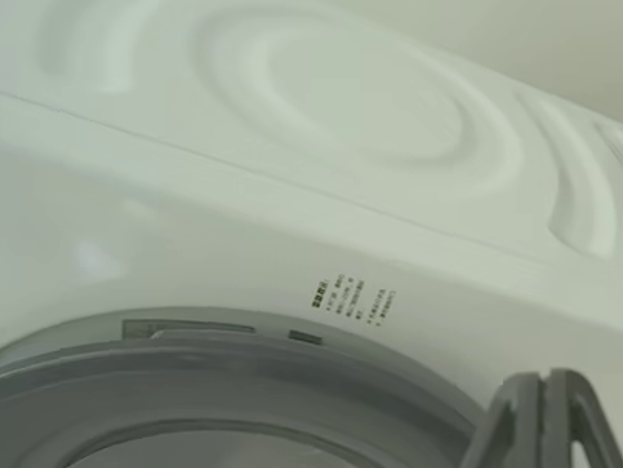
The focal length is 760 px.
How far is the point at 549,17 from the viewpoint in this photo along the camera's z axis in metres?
0.98

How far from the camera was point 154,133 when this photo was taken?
18.22 inches

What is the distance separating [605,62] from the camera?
3.247 ft

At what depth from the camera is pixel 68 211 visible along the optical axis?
439 millimetres

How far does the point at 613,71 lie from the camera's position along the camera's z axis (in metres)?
0.99

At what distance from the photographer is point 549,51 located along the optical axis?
3.243 ft
